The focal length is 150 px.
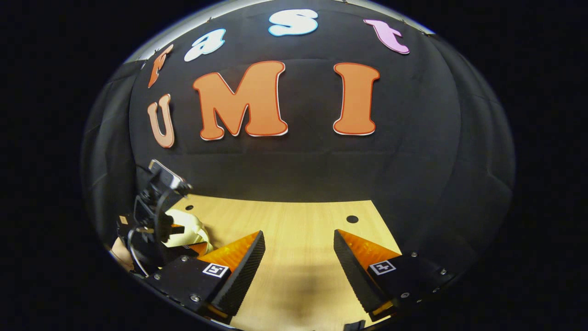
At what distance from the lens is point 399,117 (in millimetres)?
447

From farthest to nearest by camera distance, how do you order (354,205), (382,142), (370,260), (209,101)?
(354,205) > (382,142) > (209,101) > (370,260)

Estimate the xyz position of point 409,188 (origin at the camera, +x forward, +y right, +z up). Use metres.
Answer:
(0.555, 0.558, -0.104)

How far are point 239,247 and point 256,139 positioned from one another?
1.563ft

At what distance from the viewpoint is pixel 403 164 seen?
1.794 feet

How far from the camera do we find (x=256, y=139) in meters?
0.530

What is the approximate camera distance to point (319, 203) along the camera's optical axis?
2.283ft

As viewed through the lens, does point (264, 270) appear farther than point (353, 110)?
No

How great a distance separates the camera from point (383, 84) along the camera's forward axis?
0.384 meters

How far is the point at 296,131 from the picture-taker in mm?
507

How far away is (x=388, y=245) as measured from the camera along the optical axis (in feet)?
1.264

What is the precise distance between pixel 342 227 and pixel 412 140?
0.521 m

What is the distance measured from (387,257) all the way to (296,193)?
1.961 feet

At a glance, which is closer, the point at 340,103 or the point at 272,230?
the point at 340,103

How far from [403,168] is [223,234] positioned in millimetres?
868

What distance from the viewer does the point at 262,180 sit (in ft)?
2.100

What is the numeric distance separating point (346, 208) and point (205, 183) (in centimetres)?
72.6

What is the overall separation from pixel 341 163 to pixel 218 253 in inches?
21.58

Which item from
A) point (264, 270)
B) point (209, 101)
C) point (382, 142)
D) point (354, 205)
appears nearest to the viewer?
point (264, 270)

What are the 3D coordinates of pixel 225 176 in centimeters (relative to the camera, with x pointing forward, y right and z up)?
(63.8, -32.7, -3.7)

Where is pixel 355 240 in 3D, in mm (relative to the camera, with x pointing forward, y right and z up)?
(116, 58, -76)

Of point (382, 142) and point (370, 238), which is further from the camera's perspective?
point (382, 142)

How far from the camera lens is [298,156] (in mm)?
563
